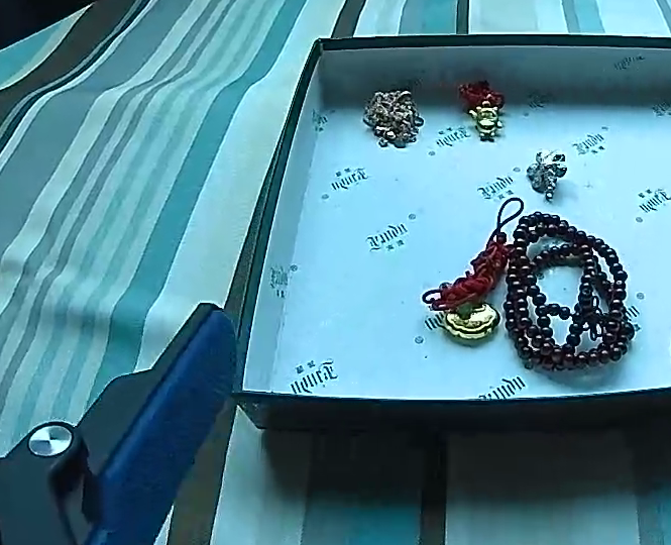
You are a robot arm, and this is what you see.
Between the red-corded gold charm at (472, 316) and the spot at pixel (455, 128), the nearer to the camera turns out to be the red-corded gold charm at (472, 316).
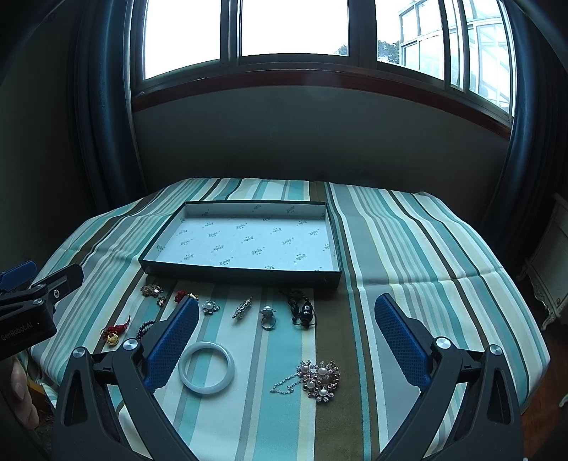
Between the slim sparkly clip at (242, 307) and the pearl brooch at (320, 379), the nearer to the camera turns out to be the pearl brooch.
